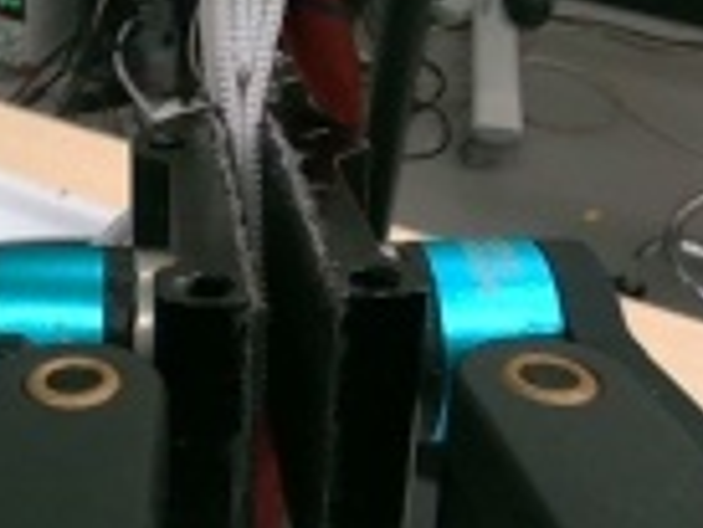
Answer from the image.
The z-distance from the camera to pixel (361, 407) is 8.5 centimetres.
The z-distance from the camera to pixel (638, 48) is 208.6 centimetres.
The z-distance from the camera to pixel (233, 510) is 8.7 centimetres.
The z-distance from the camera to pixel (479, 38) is 191.0 centimetres.
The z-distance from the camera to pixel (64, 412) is 6.5 centimetres.
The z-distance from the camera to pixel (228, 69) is 11.6 centimetres.
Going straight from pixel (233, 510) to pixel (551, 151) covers 173.0 centimetres.
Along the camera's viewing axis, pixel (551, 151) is 177.9 centimetres out.
